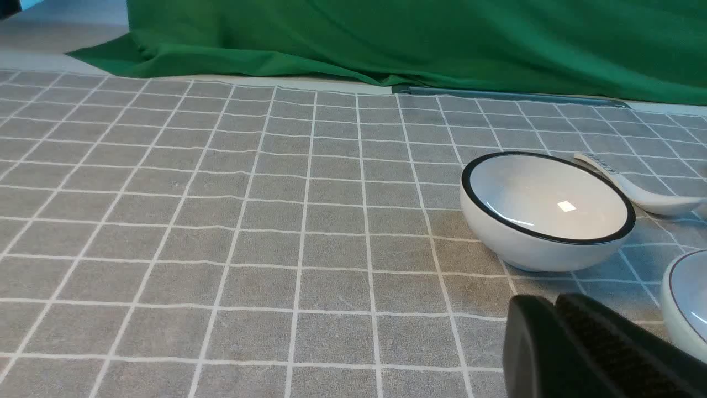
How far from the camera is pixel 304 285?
326 mm

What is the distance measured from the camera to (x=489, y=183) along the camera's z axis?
1.230 feet

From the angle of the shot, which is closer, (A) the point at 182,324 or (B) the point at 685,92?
(A) the point at 182,324

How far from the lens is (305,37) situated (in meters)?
0.597

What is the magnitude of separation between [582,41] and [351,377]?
0.519 meters

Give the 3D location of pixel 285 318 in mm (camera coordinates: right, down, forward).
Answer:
(-42, 68, 302)

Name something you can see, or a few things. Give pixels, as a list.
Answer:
- bowl (687, 299)

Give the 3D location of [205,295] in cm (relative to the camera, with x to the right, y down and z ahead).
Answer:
(-9.3, 5.7, 31.3)

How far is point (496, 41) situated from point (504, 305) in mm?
387

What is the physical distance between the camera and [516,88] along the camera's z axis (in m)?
0.634

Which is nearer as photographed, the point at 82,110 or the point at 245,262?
the point at 245,262

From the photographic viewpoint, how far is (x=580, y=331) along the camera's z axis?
9.8cm

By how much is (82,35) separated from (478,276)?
626 mm

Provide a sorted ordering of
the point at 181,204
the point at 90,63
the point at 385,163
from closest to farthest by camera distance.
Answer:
the point at 181,204 → the point at 385,163 → the point at 90,63

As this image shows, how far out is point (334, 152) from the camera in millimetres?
477

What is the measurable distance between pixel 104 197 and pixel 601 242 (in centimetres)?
35.6

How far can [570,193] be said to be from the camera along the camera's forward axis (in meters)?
0.366

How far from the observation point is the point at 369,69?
24.39 inches
